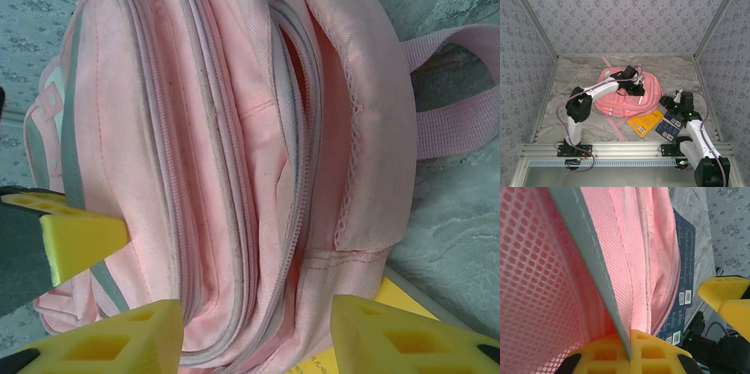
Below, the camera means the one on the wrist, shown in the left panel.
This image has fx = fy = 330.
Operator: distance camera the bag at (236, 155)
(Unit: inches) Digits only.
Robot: 5.7
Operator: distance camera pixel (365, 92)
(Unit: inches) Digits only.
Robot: 5.0
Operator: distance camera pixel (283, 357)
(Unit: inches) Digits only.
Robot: 6.9
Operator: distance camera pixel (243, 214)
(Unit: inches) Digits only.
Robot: 5.7
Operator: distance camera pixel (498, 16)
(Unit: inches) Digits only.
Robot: 6.0
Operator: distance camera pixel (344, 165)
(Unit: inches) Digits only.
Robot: 5.6
